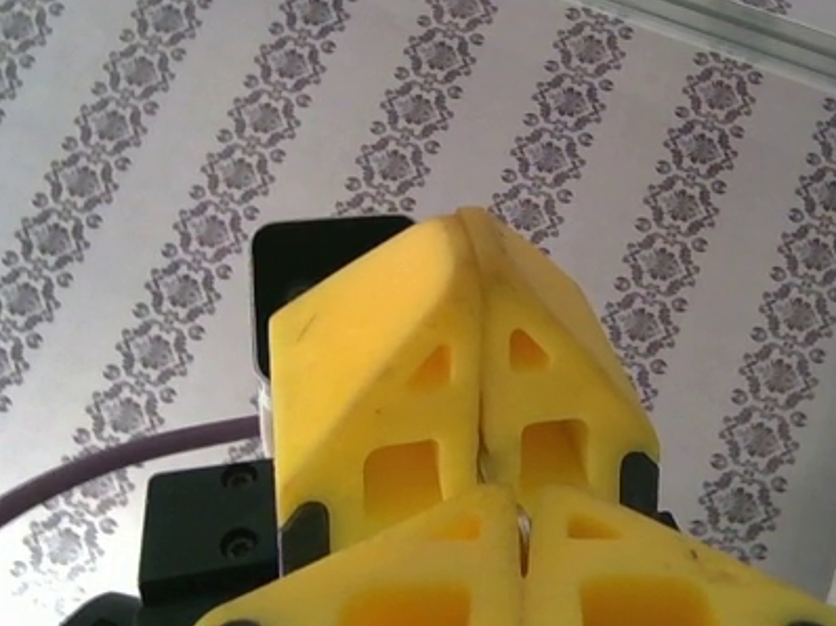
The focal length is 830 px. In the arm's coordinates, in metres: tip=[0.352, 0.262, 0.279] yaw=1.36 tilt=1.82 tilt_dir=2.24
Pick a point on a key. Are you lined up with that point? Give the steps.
Key: at (519, 522)
Spot straight below the gripper: (529, 529)
Error right in the image ~ 0.001 m
Error up in the image ~ -0.014 m
Image right, in the arm's axes = (cos(yaw), sin(yaw)) = (cos(1.36), sin(1.36)) = (0.209, 0.978)
Image up, in the arm's axes = (-sin(yaw), cos(yaw)) = (-0.978, 0.209)
Move = error right * image right + error up * image up = 0.001 * (0.209, 0.978) + (-0.014) * (-0.978, 0.209) = (0.014, -0.002) m
Target = tip + move = (0.352, 0.262) + (0.014, -0.002) = (0.366, 0.260) m
Length of the move = sqrt(0.014**2 + (-0.002)**2) = 0.014 m
Lined up (within 0.02 m)? 0.014 < 0.02, so yes
